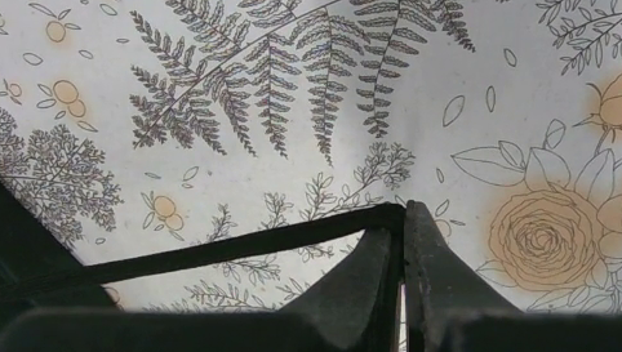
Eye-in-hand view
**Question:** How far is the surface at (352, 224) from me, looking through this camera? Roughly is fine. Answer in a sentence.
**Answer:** The depth is 217 millimetres.

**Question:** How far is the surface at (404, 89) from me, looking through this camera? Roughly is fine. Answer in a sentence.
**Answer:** The depth is 189 millimetres.

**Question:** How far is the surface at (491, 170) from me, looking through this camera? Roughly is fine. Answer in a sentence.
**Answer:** The depth is 188 millimetres.

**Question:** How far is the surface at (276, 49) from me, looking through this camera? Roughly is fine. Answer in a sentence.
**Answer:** The depth is 201 millimetres.

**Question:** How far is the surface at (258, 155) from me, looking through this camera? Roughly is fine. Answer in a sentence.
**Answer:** The depth is 220 millimetres.

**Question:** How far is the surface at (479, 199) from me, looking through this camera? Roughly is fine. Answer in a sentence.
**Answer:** The depth is 194 millimetres.

